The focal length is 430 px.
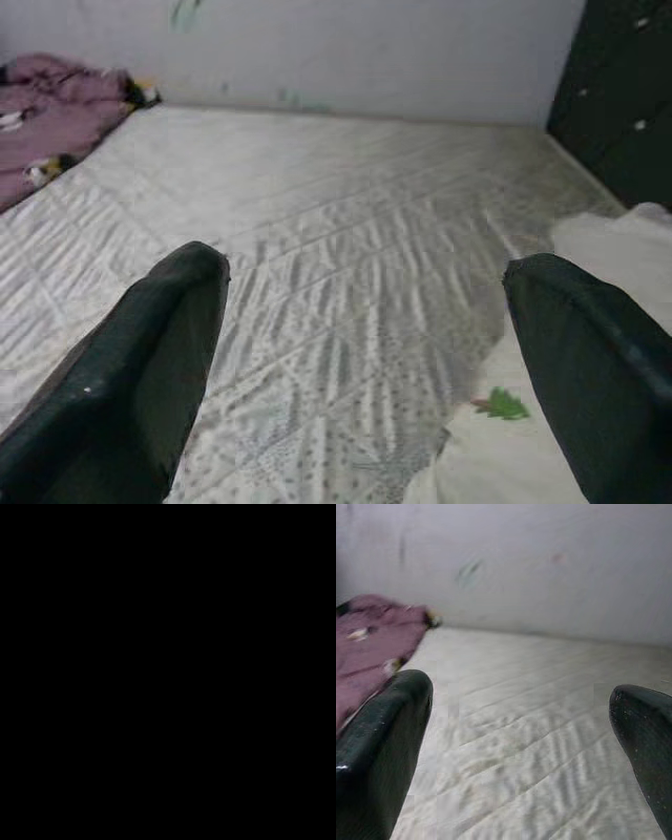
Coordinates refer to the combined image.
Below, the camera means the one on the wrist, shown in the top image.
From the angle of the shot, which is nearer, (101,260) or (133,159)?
(101,260)

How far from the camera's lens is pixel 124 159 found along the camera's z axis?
1031 mm

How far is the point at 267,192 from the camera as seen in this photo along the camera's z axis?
0.923m

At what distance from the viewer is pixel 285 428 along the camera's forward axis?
48.9 cm

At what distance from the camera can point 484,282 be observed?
0.718 metres

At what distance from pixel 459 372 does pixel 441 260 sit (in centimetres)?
24.6

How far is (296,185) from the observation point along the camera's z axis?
955 mm

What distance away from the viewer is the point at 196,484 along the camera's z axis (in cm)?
43.5

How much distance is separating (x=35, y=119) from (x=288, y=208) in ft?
2.519

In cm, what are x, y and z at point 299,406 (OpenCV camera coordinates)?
(-4.2, 18.9, 51.3)

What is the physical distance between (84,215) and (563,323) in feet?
3.020

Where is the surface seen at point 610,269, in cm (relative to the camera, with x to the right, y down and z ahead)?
(34.4, 2.4, 52.6)

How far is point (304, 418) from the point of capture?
50.1 cm

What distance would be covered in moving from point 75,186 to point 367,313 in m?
0.709

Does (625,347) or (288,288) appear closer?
(625,347)

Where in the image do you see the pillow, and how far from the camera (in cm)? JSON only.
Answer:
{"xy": [493, 451], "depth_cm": 37.7}

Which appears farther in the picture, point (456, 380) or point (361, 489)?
point (456, 380)

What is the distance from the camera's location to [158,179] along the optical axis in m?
0.956
